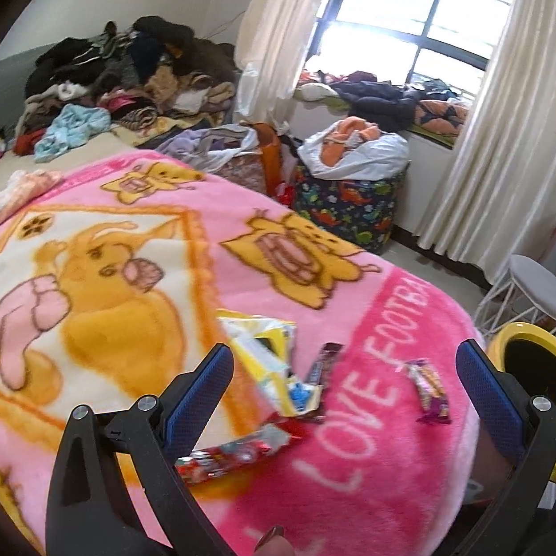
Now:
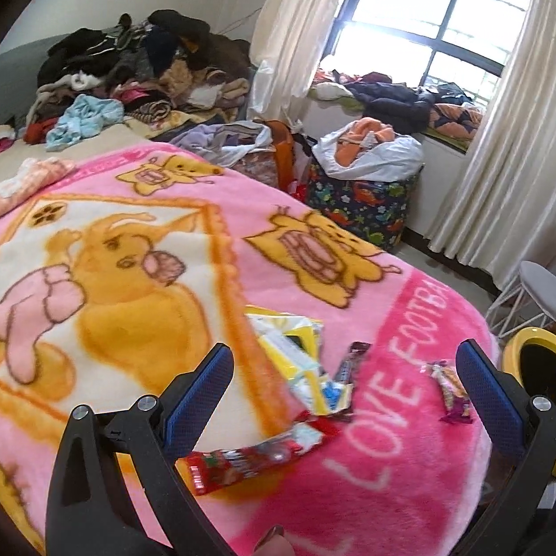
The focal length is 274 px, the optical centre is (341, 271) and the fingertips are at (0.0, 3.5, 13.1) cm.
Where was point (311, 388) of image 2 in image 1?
[278, 390]
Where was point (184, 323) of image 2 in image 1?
[161, 328]
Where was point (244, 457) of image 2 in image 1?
[210, 456]
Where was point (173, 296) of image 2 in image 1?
[151, 302]
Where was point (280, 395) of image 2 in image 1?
[252, 397]
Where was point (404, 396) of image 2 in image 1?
[379, 397]
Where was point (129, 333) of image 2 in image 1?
[109, 339]
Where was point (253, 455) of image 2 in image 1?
[220, 455]
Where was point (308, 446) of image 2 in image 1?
[276, 447]
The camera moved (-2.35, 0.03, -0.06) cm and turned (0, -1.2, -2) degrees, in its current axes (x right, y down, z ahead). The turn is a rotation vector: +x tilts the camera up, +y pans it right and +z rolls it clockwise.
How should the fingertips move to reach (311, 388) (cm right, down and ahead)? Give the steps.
Same point in image 1: (278, 390)
Lens distortion: too large to triangulate
Depth by eye ≈ 18.3 cm
Right of the camera ≈ -2.2 cm
Down from the camera ≈ 8.4 cm
Offset = (right, down, depth) - fingertips = (-2.2, 8.4, 18.3) - (0.0, 3.5, 13.1) = (-2.2, 4.9, 5.2) cm
If I closed now, would that point be between the fingertips? no
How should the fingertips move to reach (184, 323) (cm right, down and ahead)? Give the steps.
Same point in image 1: (161, 328)
Lens distortion: too large to triangulate
Depth by eye ≈ 20.7 cm
Right of the camera ≈ -13.6 cm
Down from the camera ≈ 4.5 cm
Offset = (right, down, depth) - fingertips = (-13.6, 4.5, 20.7) - (0.0, 3.5, 13.1) = (-13.6, 1.0, 7.6) cm
If I closed now, would that point be between the fingertips? no
